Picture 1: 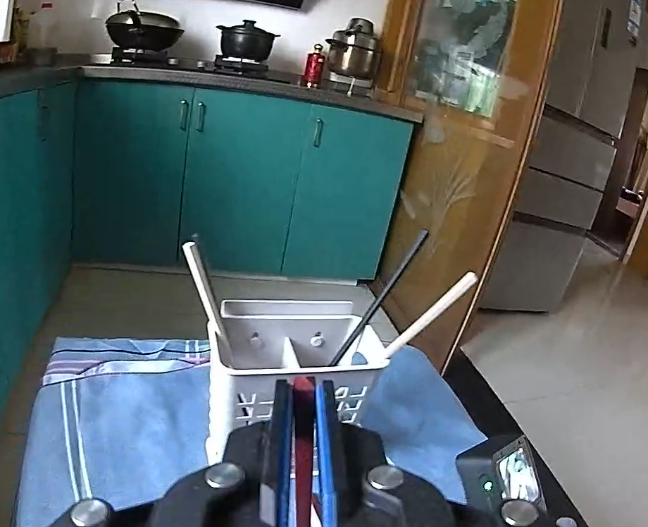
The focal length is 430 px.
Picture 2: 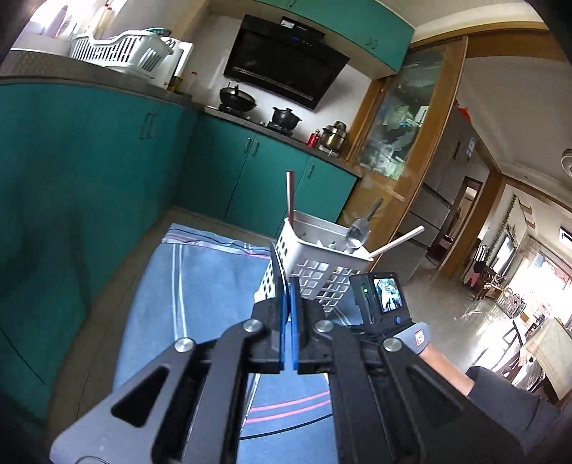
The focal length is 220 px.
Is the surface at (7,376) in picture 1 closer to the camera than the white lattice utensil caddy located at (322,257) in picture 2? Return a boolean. false
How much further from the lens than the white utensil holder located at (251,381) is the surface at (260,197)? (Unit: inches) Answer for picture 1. 50.9 inches
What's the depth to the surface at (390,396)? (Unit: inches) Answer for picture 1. 21.2 inches
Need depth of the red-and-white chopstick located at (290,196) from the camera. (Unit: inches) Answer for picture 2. 12.5 inches
